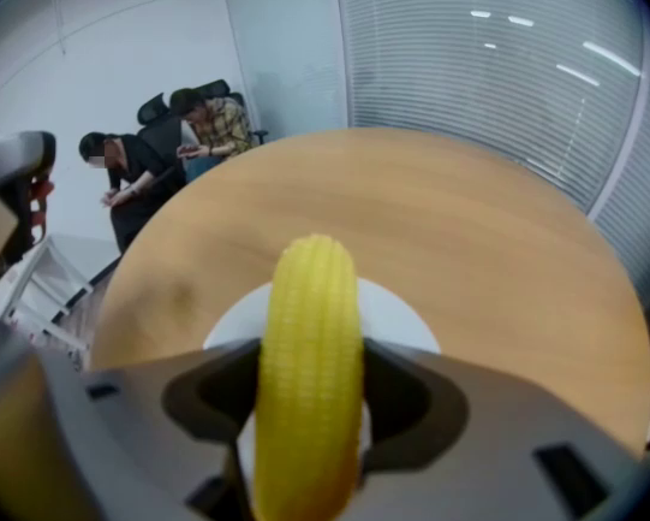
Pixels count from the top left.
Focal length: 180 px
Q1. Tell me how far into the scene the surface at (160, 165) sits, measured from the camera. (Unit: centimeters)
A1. 73.0 centimeters.

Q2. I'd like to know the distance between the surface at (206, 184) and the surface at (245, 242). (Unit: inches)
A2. 9.7 inches.

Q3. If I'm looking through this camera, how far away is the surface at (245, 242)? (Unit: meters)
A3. 0.189 meters.

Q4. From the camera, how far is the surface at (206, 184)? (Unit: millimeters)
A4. 315 millimeters.

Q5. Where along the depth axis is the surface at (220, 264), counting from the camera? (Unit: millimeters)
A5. 169 millimeters.

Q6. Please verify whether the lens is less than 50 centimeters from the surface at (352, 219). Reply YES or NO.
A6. YES.

